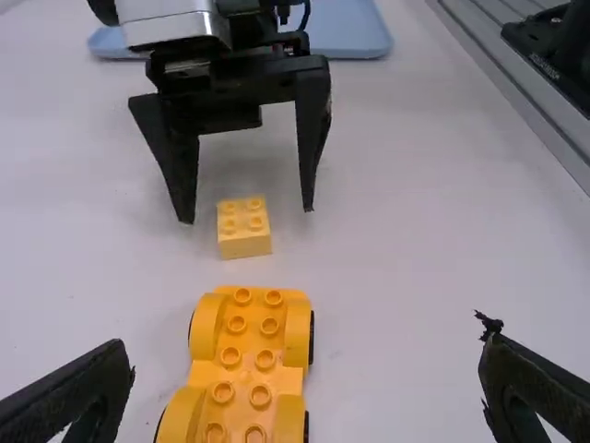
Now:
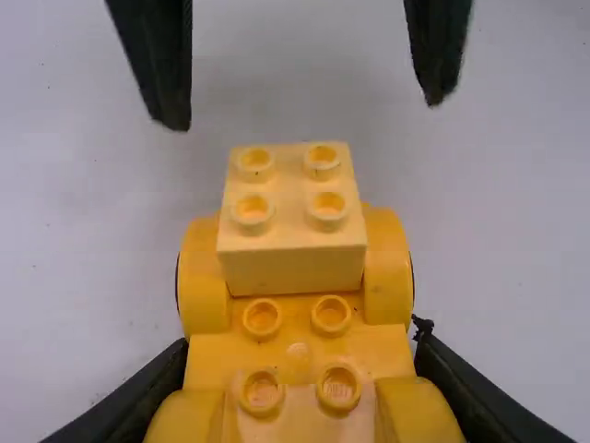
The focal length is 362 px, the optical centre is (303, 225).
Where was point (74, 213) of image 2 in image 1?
[143, 290]
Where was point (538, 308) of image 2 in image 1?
[420, 358]
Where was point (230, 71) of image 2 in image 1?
[241, 187]
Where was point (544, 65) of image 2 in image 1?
[455, 188]
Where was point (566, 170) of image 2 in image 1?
[454, 268]
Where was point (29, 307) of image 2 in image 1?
hidden
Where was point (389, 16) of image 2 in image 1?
[354, 144]
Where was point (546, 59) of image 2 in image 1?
[457, 184]
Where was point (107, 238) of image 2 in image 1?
[165, 307]
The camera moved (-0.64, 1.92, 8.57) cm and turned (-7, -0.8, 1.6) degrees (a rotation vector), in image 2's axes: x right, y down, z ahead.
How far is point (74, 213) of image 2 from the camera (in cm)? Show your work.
In image 1: (143, 290)
Lens distortion: small
With the camera's turn undone = (143, 290) rotated by (7, 0.8, -1.6) degrees = (153, 249)
Disparity in x = 153 - 74 = 79 px
Pixels from centre = 153 - 303 = -150 px
Depth = (focal length * move right - pixels from centre * move ahead) / disparity = (362 * (-0.64) - (-150) * 8.57) / 79 = (-231.68 - (-1285.5)) / 79 = 1053.82 / 79 = 13.3 cm
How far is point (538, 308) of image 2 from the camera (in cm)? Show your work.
In image 1: (420, 358)
Lens distortion: small
With the camera's turn undone = (420, 358) rotated by (7, 0.8, -1.6) degrees = (424, 307)
Disparity in x = 424 - 538 = -114 px
Pixels from centre = 424 - 303 = 121 px
Depth = (focal length * move right - pixels from centre * move ahead) / disparity = (362 * (-0.64) - 121 * 8.57) / (-114) = (-231.68 - 1036.97) / (-114) = -1268.65 / (-114) = 11.1 cm
